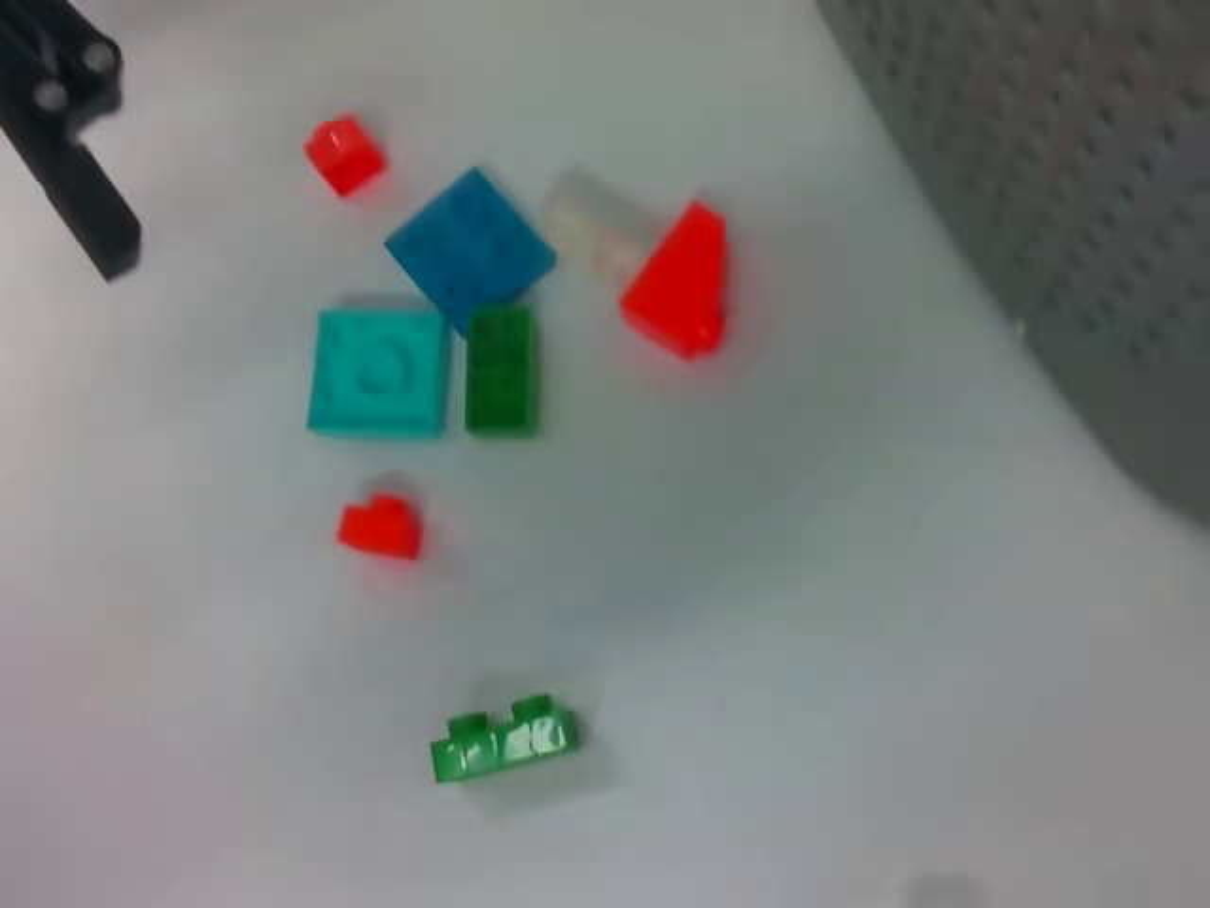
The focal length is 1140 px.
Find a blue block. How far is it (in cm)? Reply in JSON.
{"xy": [467, 250], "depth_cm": 29.3}
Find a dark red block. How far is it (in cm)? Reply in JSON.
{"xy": [674, 297], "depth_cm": 27.6}
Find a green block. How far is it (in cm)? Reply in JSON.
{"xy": [501, 354], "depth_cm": 28.2}
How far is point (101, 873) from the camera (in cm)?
27.7
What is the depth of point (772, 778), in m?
0.261
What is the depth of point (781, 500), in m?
0.275
